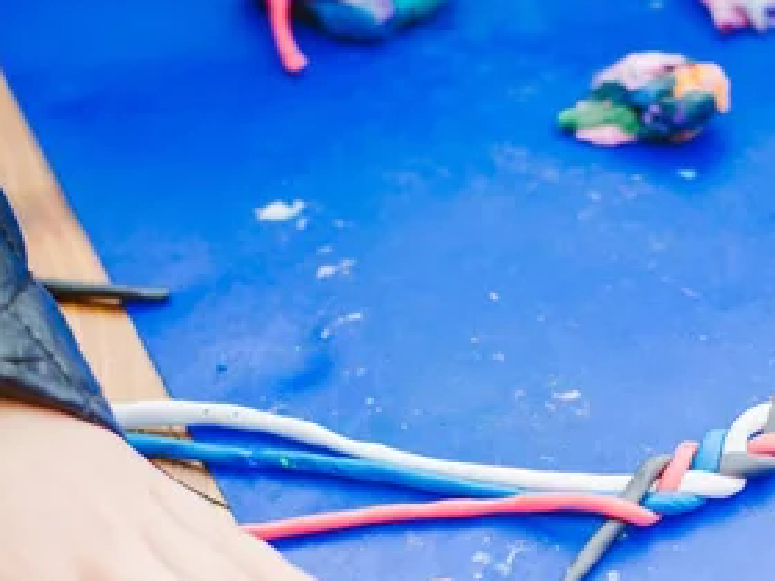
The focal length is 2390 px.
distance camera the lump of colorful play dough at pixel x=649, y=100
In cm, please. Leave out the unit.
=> 44.0
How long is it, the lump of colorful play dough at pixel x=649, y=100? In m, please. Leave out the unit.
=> 0.032
